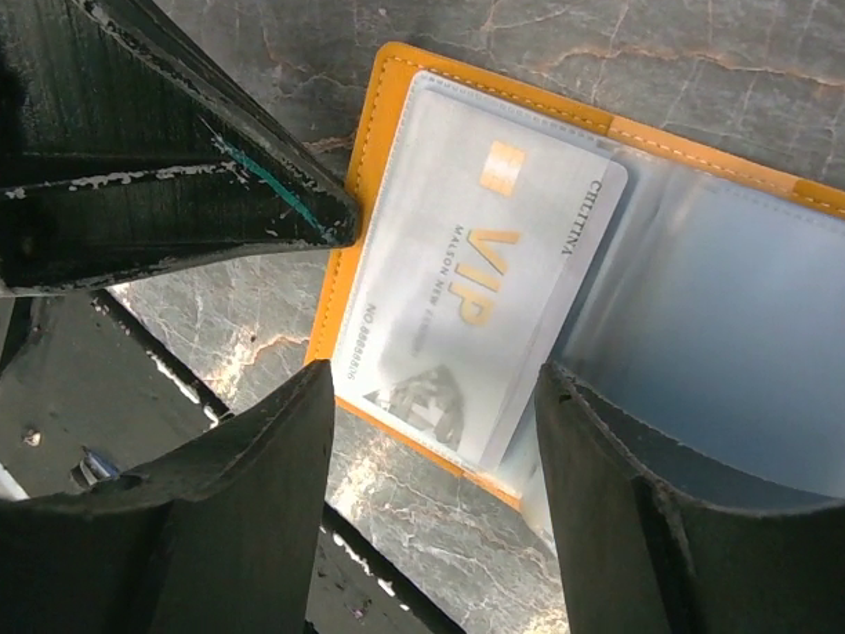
Query: How far back from the lens is the silver-white VIP card @ column 497, row 195 in m?
Result: 0.140
Query: am i left of the silver-white VIP card @ column 497, row 195
(yes/no)
Result: yes
